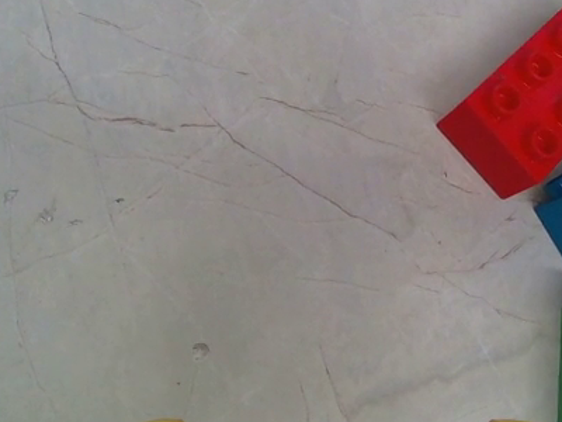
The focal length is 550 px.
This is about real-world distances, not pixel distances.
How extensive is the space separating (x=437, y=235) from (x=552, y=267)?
0.131ft

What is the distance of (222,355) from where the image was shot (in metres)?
0.142

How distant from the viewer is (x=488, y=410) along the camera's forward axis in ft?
0.493

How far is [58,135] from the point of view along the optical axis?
0.149 m

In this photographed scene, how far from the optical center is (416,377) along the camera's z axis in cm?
14.9

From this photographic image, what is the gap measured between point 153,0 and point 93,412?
0.111 meters

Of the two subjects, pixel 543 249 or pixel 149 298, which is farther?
pixel 543 249

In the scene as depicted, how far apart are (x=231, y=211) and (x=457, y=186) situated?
6.9 cm

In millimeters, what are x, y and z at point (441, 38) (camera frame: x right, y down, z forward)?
(52, -55, 175)

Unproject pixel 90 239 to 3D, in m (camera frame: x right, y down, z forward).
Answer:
(-0.048, 0.007, 0.144)

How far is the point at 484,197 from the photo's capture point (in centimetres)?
16.5

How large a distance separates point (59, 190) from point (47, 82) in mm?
29

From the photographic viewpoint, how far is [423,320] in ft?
0.503

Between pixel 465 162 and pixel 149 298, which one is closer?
pixel 149 298

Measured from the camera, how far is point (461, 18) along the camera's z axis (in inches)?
7.02

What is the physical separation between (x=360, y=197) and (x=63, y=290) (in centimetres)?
8.2

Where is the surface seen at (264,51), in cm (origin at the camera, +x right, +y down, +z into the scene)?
(-0.4, -4.6, 16.4)

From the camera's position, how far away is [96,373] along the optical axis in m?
0.137

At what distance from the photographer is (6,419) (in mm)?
131

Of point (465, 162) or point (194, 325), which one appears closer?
point (194, 325)

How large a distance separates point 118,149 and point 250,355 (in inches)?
2.52
